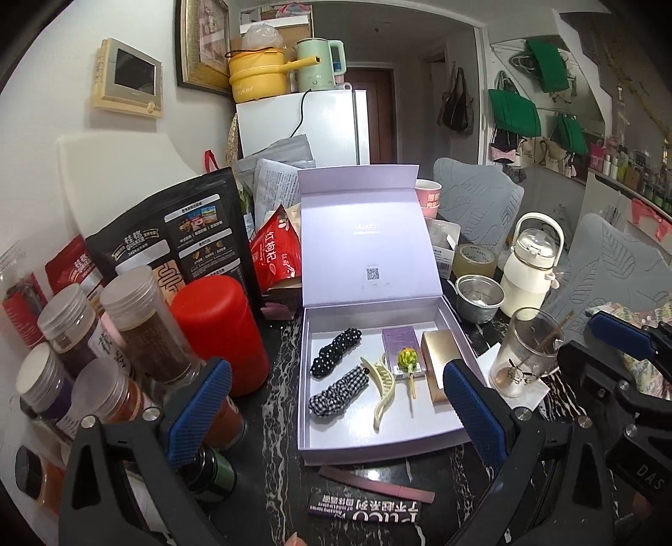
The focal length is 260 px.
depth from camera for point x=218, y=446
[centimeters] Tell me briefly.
Measured from the camera, point x=218, y=446 is 24.2cm away.

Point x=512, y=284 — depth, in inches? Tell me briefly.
Measured from the camera, point x=512, y=284 is 14.5in away.

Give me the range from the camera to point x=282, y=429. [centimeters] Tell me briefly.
From where the picture was taken, point x=282, y=429 is about 28.6cm away.

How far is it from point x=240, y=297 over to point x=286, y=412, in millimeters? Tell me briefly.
The straight-line distance between point x=240, y=297 and point x=286, y=412 is 162mm.

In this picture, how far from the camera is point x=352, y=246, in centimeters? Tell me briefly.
The distance from the camera to point x=352, y=246 is 42.0cm.

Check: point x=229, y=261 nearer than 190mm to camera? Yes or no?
no

